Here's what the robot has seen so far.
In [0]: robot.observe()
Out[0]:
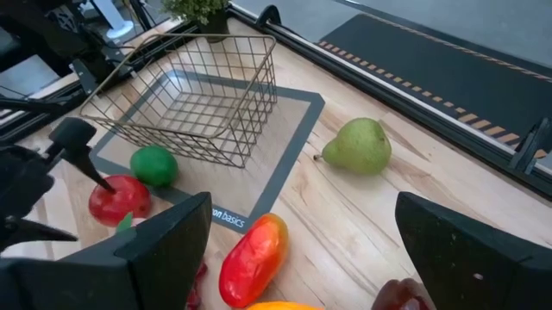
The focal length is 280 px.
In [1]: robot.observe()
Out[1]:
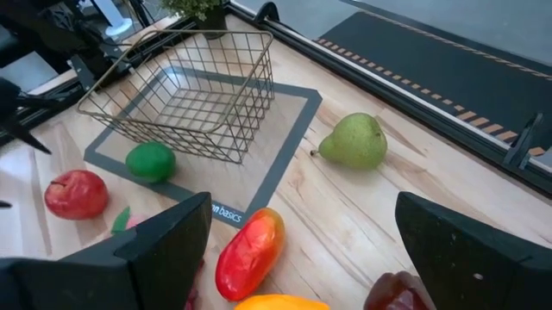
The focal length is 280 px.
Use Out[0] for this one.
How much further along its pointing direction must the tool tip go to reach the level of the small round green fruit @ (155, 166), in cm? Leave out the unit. 30.6
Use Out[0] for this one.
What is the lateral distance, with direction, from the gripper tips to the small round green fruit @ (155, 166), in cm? 20.3 left
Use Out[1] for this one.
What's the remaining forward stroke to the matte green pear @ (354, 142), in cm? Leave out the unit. 26.2
